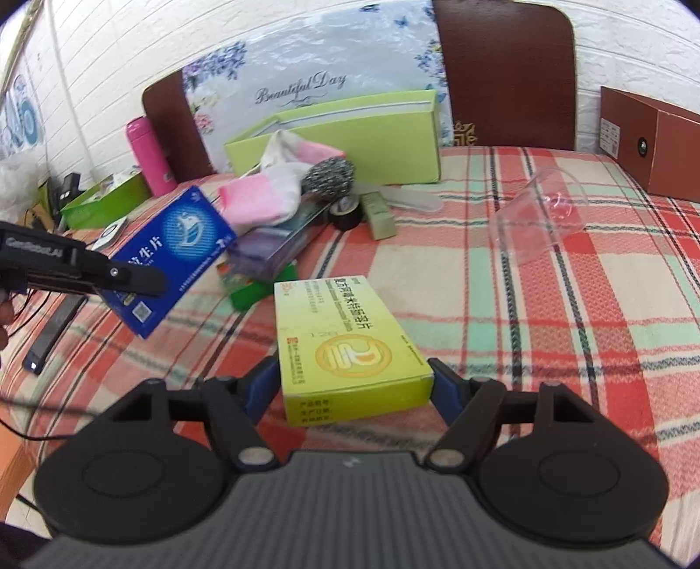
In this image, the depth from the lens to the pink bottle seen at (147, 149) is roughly 22.4 inches.
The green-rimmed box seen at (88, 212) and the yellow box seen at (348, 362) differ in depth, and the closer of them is the yellow box.
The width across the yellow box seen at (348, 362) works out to 2.2 inches.
